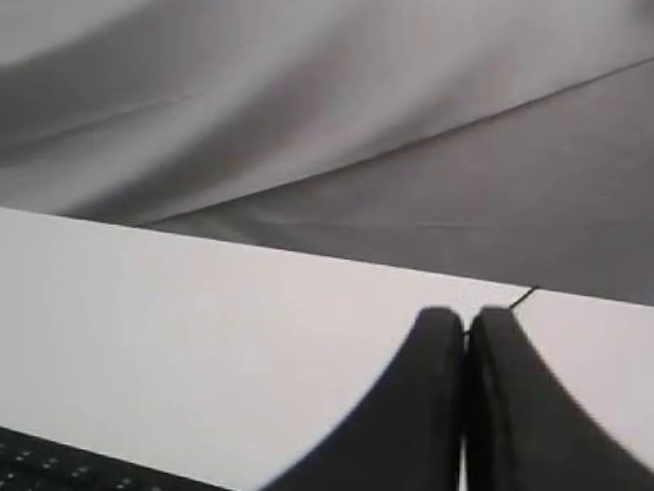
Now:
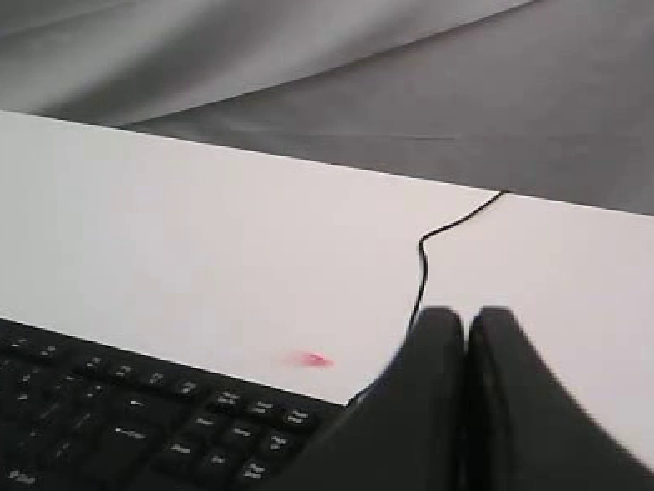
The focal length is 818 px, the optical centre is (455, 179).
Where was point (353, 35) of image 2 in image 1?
[381, 128]
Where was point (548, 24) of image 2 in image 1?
[573, 113]
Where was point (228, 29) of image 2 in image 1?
[260, 124]
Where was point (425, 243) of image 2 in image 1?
hidden
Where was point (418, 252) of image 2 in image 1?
hidden
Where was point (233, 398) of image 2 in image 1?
out of view
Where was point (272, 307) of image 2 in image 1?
[302, 417]
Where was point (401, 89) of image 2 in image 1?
[429, 179]
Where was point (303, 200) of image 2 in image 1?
[333, 301]
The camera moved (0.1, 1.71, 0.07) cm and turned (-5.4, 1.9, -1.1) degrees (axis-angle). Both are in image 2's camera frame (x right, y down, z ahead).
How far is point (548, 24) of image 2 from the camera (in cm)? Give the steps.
Same point in image 1: (573, 113)
Lens distortion: small
Without the rotation = (573, 113) rotated by (5.4, -1.9, 1.1) degrees = (549, 37)
Shift in y = 37 - 24 = 13 px
Pixels from centre = 37 - 179 = -142 px
Depth = (focal length * move down - pixels from centre * move ahead) / shift = (818 * 1.71 - (-142) * 0.07) / 13 = (1398.78 - (-9.94)) / 13 = 1408.72 / 13 = 108.4 cm
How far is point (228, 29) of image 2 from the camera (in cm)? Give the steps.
Same point in image 1: (260, 124)
Lens distortion: small
Without the rotation = (260, 124) rotated by (5.4, -1.9, 1.1) degrees = (231, 41)
Shift in y = 41 - 29 = 12 px
Pixels from centre = 41 - 179 = -138 px
Depth = (focal length * move down - pixels from centre * move ahead) / shift = (818 * 1.71 - (-138) * 0.07) / 12 = (1398.78 - (-9.66)) / 12 = 1408.44 / 12 = 117.4 cm
